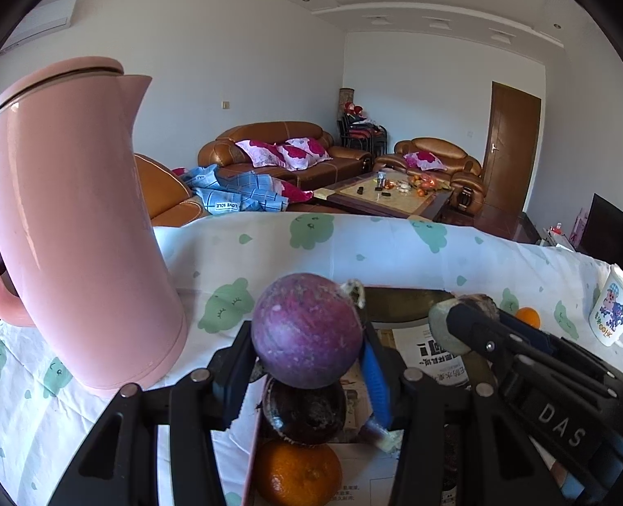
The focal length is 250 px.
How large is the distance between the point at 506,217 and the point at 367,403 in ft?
14.225

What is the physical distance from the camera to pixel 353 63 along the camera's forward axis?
3.516 metres

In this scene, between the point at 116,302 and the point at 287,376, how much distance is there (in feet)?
0.414

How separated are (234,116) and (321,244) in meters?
2.792

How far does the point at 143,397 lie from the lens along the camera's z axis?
58 millimetres

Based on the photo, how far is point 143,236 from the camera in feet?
0.497

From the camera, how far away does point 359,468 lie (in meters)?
0.110

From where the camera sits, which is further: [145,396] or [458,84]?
[458,84]

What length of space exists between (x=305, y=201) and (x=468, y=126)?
3.405 meters

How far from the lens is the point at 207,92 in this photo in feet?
6.651

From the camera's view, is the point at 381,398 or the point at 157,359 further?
the point at 157,359

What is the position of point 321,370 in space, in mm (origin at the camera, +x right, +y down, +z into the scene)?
(4, 43, 85)

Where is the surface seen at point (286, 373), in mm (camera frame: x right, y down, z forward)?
(-9, 45, 86)

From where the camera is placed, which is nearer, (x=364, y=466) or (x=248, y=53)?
(x=364, y=466)

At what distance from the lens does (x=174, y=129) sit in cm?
191.9

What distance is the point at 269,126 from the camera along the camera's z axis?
2621 millimetres

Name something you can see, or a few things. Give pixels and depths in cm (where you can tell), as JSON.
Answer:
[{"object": "tangerine", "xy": [298, 475], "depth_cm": 8.1}, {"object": "mug", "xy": [615, 315]}, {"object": "pink kettle", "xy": [68, 229]}, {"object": "purple passion fruit", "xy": [308, 330], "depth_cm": 8.5}]

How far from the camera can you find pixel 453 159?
3052 millimetres
